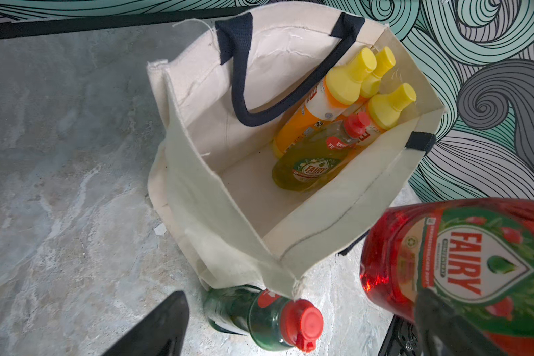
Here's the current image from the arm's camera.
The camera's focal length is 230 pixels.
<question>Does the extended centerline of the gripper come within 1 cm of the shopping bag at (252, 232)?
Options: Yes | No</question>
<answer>No</answer>
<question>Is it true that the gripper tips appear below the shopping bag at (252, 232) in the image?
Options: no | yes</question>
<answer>yes</answer>
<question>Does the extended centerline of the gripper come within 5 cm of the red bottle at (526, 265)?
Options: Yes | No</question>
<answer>No</answer>
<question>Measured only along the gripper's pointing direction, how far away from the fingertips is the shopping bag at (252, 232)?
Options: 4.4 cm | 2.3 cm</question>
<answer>4.4 cm</answer>
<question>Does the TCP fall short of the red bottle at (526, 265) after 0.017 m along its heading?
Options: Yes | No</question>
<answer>Yes</answer>
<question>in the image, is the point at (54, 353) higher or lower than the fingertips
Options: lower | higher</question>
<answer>lower</answer>
